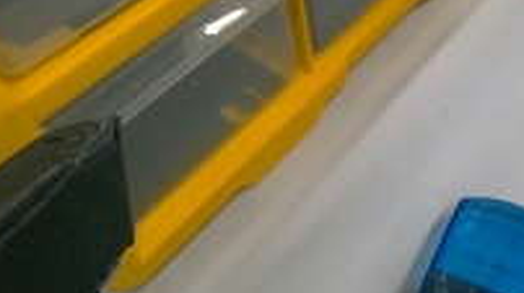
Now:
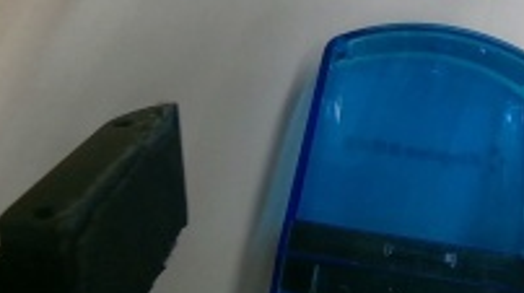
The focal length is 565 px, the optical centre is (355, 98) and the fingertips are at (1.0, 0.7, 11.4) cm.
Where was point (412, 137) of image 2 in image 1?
[492, 250]
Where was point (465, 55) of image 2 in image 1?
out of view
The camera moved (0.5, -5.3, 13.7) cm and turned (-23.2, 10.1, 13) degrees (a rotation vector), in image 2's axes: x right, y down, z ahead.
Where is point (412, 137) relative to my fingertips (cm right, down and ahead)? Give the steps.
Match in image 1: (492, 250)
Lens distortion: small
With the camera's turn undone = (492, 250) rotated by (23.2, -10.1, -13) degrees = (392, -5)
Shift in y = -5 - 137 = -142 px
Pixels from centre = -5 - 98 = -103 px
Depth = (focal length * move down - pixels from centre * move ahead) / shift = (565 * (-5.3) - (-103) * 13.7) / (-142) = (-2994.5 - (-1411.1)) / (-142) = -1583.4 / (-142) = 11.2 cm
Right of the camera = (x - centre x) * depth / focal length = (412 - 355) * 11.2 / 565 = 1.1 cm
Down from the camera = (y - centre y) * depth / focal length = (137 - 98) * 11.2 / 565 = 0.8 cm
Offset = (right, down, depth) - fingertips = (1.1, 0.8, 11.2) - (1.0, 0.7, 11.4) = (0.1, 0.1, -0.2) cm
Between the fingers? yes
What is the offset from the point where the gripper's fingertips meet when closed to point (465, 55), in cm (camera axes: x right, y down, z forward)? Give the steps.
Match in image 1: out of view, so can't triangulate
Depth by eye: about 11.9 cm
Right of the camera = (x - centre x) * depth / focal length = (465 - 355) * 11.9 / 565 = 2.3 cm
Down from the camera = (y - centre y) * depth / focal length = (55 - 98) * 11.9 / 565 = -0.9 cm
Offset = (right, down, depth) - fingertips = (2.3, -0.9, 11.9) - (1.0, 0.7, 11.4) = (1.3, -1.6, 0.5) cm
Between the fingers? maybe
